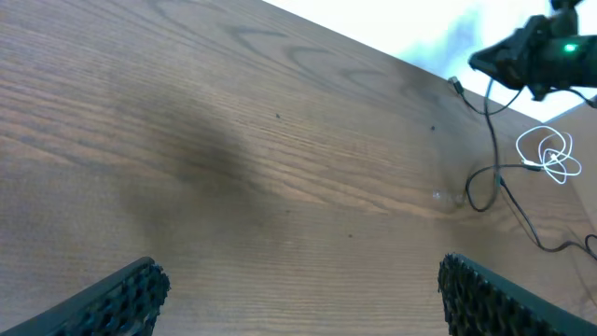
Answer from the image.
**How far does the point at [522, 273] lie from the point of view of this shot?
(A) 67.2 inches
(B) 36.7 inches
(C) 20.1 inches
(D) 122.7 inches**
C

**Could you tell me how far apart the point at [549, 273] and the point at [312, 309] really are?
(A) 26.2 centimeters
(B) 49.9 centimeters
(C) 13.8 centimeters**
B

